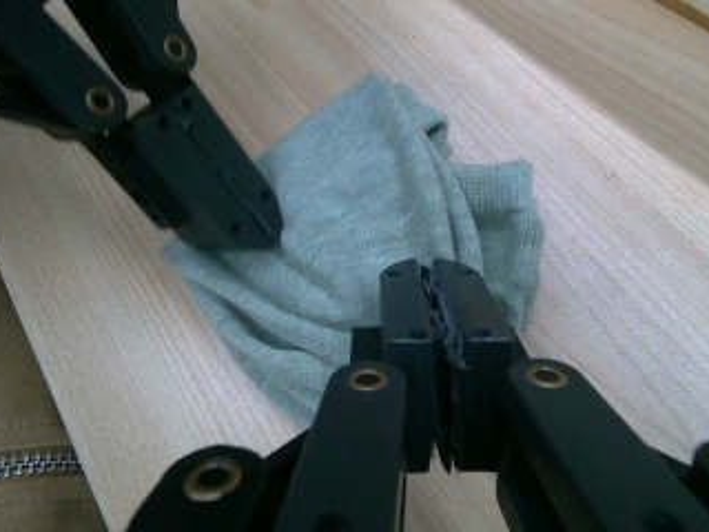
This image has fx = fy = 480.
Identify the one closer to the camera: pixel (448,236) or pixel (138,213). pixel (448,236)
is pixel (145,462) closer than 8 centimeters to the camera no
Distance of pixel (683,127) from the lens? In cm, please. Digits only. 13.0
